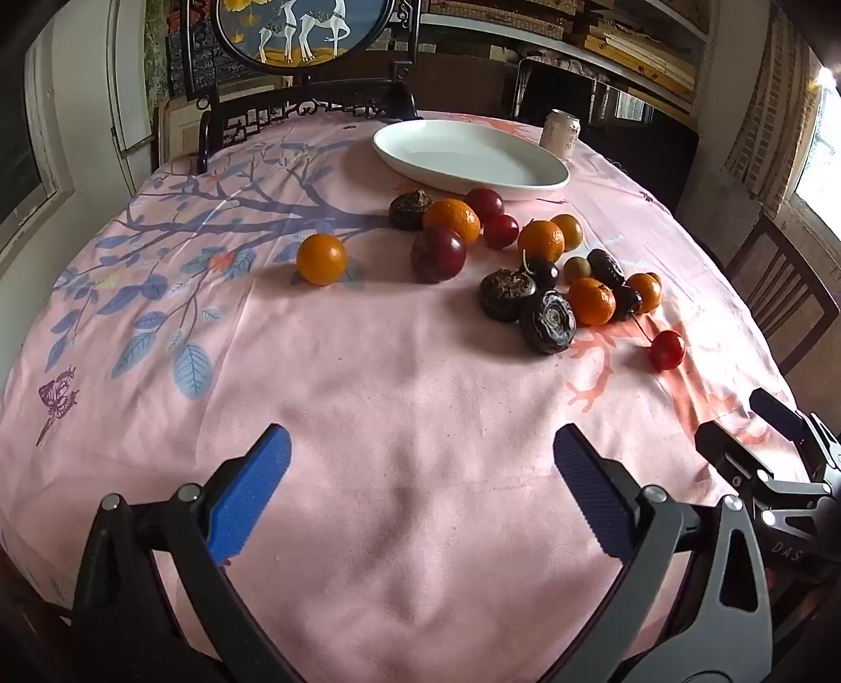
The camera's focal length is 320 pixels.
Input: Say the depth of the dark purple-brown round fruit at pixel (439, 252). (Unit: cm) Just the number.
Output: 21.3
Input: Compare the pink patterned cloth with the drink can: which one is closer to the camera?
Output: pink patterned cloth
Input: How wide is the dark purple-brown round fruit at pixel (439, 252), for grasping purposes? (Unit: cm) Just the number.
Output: 3.9
